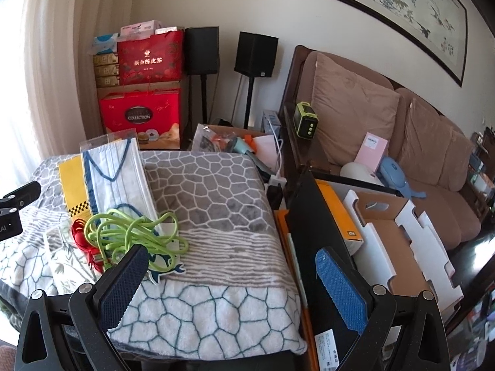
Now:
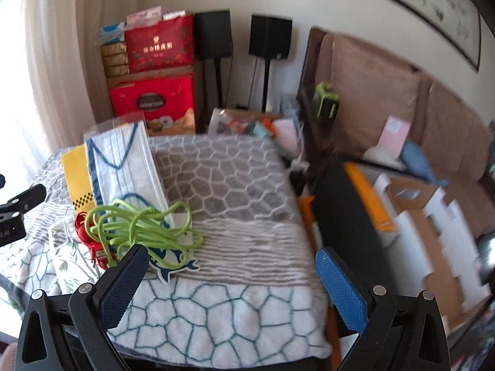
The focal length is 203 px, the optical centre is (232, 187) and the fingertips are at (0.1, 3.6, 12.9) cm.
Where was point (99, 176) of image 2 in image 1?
[94, 187]
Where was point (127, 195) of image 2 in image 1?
[120, 205]
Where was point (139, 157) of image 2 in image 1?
[132, 170]
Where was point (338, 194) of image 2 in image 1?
[309, 208]
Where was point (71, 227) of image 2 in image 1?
[66, 232]
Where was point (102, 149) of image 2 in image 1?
[97, 162]
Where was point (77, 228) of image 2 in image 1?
[73, 234]
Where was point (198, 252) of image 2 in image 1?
[184, 257]
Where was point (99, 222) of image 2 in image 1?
[98, 228]
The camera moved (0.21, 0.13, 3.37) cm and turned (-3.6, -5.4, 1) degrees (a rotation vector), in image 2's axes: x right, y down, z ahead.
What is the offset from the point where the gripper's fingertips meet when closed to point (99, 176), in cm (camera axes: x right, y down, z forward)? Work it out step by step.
Same point in image 1: (94, 187)
Lens distortion: too large to triangulate
Depth: about 23.3 cm
Right of the camera: about -18.1 cm
Down from the camera: about -1.5 cm
Offset = (right, down, depth) - fingertips = (-18.1, -1.5, 23.3) - (0.1, 3.6, 12.9) = (-18.2, -5.1, 10.4) cm
Is that point where the fingertips would close? no
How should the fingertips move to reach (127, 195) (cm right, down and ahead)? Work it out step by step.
Same point in image 1: (120, 205)
Lens distortion: too large to triangulate
Depth: about 23.1 cm
Right of the camera: about -13.2 cm
Down from the camera: about 1.0 cm
Offset = (right, down, depth) - fingertips = (-13.2, 1.0, 23.1) - (0.1, 3.6, 12.9) = (-13.3, -2.6, 10.2) cm
Is that point where the fingertips would close? no
